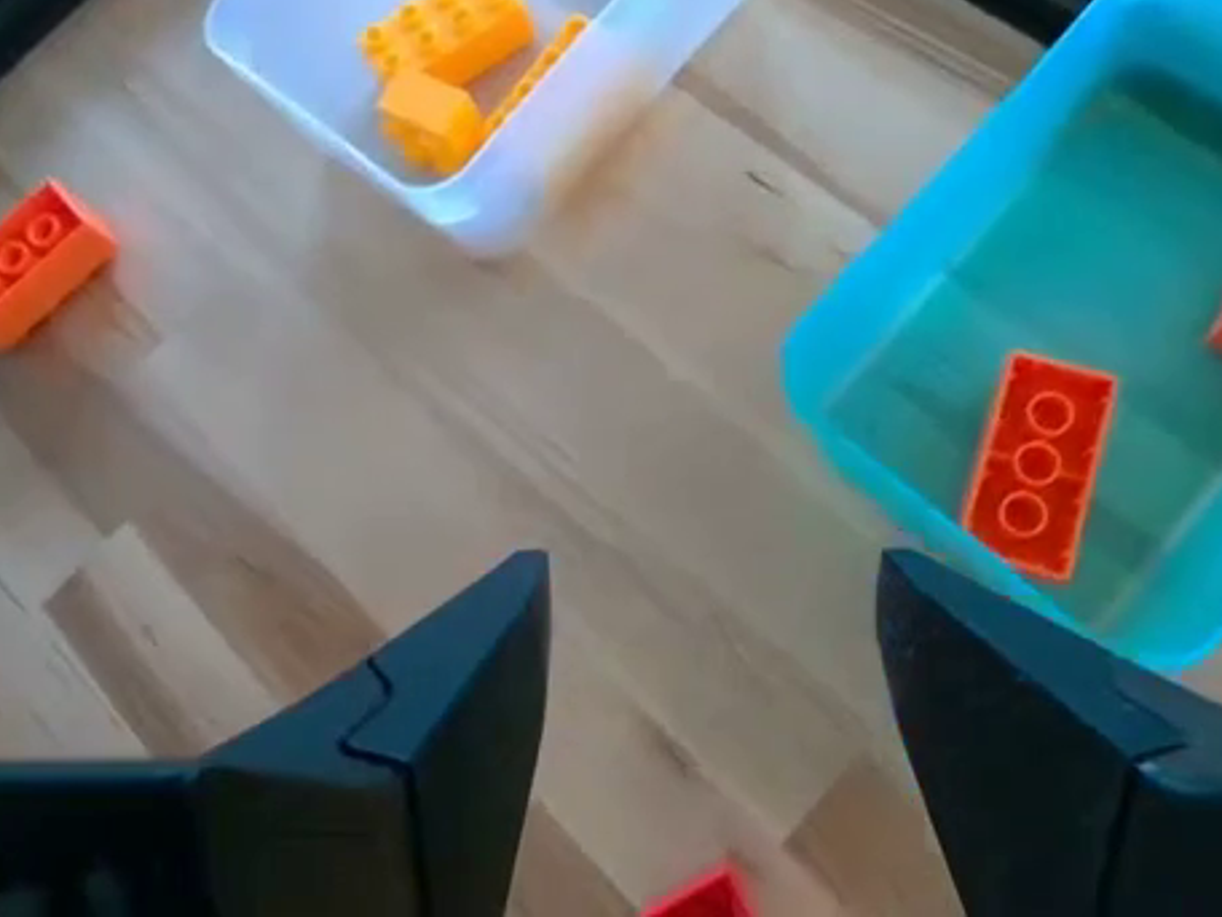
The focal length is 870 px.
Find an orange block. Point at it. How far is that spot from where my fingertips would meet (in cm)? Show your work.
Where the fingertips would meet: at (727, 584), depth ≈ 10.9 cm
Orange block: at (1038, 462), depth ≈ 26.1 cm
Forward = object depth - fingertip depth = 26.1 - 10.9 = 15.2 cm
Right of the fingertips ≈ 10.9 cm
Down from the fingertips ≈ -1.1 cm
Total distance = √(forward² + right² + down²) = √(15.2² + 10.9² + (-1.1)²) = 18.7 cm
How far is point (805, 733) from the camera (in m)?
0.271
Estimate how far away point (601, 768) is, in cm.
27.8
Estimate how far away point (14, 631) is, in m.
0.324
